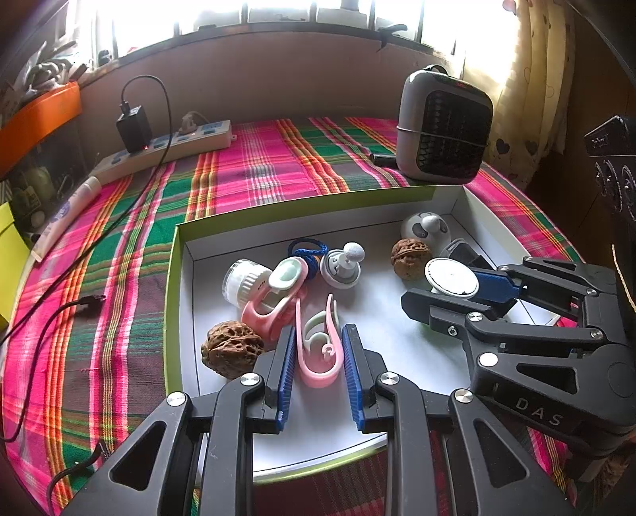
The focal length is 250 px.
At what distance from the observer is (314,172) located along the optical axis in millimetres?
256

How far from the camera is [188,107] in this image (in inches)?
13.97

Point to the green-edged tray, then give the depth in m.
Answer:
(301, 208), 0.162 m

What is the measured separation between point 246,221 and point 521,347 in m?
0.166

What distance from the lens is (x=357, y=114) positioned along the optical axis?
48.0 centimetres

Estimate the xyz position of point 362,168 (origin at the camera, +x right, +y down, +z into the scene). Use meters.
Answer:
(0.053, -0.121, 0.272)

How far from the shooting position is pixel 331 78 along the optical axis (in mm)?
405

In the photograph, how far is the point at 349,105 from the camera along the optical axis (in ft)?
1.509

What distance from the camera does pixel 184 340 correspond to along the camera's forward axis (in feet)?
0.360

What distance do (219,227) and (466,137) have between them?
0.866 ft

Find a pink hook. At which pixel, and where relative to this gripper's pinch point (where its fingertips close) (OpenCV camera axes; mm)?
(318,345), offset (0, 3, -14)

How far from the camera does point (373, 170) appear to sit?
0.267 meters

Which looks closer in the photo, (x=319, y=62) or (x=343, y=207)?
(x=343, y=207)

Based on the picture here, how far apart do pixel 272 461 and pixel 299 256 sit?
0.115m

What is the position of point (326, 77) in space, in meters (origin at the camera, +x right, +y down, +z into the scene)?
(0.017, -0.405, 0.400)

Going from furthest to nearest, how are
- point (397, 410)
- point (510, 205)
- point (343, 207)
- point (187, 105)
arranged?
point (187, 105) → point (510, 205) → point (343, 207) → point (397, 410)

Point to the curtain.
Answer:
(528,79)

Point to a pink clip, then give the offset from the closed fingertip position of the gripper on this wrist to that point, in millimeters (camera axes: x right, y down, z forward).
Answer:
(272, 293), offset (-23, -22, -6)

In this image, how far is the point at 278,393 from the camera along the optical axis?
73 mm

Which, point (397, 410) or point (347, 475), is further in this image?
point (347, 475)

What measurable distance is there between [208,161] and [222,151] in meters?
0.036
